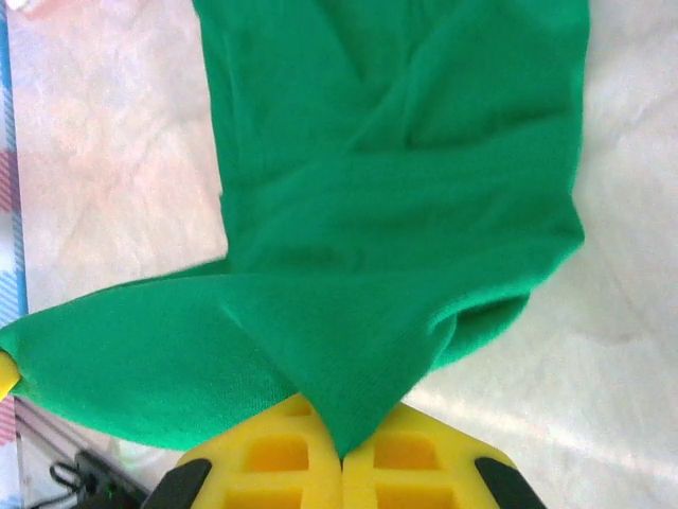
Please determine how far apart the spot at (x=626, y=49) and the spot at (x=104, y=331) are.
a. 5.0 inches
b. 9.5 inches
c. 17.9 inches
b. 9.5 inches
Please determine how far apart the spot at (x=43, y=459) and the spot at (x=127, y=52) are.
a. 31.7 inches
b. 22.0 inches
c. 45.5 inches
b. 22.0 inches
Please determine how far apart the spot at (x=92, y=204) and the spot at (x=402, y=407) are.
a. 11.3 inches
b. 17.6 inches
b. 17.6 inches
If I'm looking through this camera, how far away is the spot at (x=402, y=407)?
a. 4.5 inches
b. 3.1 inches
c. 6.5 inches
b. 3.1 inches
